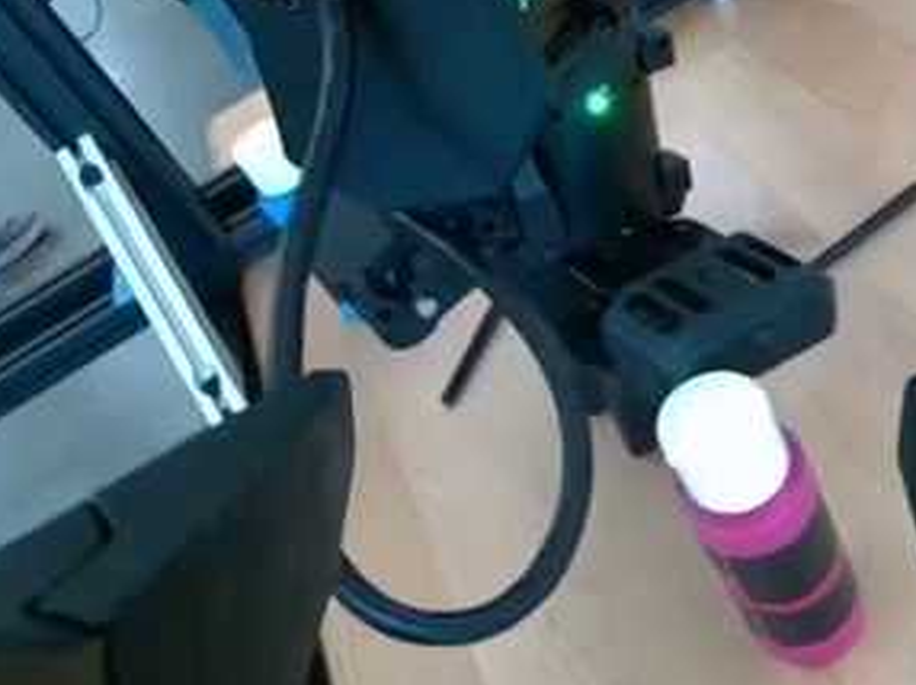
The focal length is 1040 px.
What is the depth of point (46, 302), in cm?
57.2
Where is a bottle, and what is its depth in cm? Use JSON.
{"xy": [754, 507], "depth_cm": 24.6}
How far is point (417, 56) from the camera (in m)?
0.216
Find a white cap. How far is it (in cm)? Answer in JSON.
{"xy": [719, 427], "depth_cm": 23.8}
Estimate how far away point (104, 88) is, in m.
0.494
